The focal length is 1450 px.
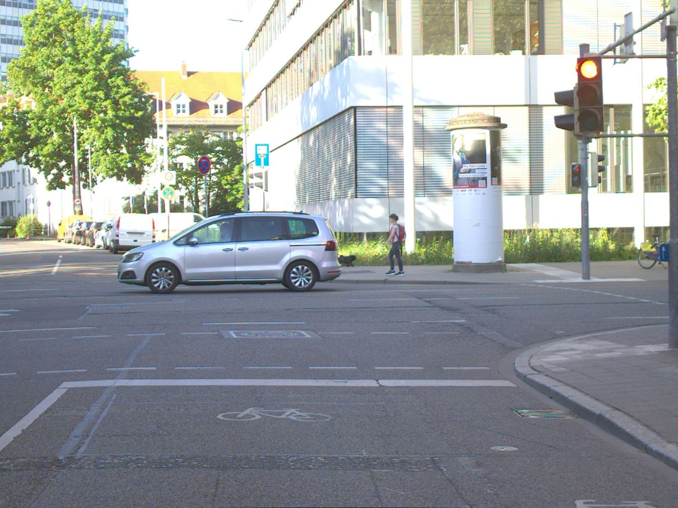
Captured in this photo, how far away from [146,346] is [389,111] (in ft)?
108

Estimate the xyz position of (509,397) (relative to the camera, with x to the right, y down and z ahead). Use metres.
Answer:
(1.53, 1.28, 13.06)

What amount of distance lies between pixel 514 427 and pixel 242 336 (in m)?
7.80

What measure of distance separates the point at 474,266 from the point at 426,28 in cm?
1008

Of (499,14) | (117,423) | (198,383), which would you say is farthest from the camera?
(499,14)

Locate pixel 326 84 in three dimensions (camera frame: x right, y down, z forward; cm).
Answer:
(-55, -720, 6189)

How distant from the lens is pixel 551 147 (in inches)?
1979

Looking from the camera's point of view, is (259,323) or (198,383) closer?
(198,383)

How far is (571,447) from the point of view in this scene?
10.3 meters

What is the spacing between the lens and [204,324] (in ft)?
68.3

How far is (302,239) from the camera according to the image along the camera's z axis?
1216 inches

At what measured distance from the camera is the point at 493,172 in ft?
126

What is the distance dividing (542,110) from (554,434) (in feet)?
131

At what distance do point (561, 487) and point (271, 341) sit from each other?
31.9 feet

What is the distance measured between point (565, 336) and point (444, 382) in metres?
5.11

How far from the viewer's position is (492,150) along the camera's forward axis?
38.5 metres

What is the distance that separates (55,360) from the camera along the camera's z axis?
53.1 feet

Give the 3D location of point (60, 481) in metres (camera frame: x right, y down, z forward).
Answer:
(-1.66, 1.35, 8.65)

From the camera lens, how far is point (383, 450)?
391 inches

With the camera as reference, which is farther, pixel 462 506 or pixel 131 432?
pixel 131 432

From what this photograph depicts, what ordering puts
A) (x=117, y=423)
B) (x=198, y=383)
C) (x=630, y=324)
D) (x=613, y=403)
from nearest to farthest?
(x=117, y=423)
(x=613, y=403)
(x=198, y=383)
(x=630, y=324)

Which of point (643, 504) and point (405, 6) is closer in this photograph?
point (643, 504)

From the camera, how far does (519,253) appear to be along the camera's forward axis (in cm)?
4305
